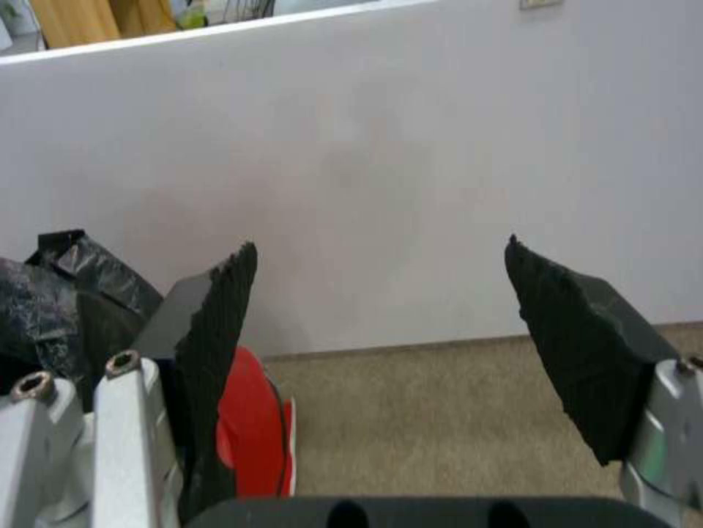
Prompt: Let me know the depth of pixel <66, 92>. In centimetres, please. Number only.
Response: 42

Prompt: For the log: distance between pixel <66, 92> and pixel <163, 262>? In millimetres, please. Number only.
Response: 200

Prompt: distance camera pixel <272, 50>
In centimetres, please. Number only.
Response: 40

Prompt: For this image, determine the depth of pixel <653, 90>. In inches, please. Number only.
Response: 17

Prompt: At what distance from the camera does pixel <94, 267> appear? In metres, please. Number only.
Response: 0.32

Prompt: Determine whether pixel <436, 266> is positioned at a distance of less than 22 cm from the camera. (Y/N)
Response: N

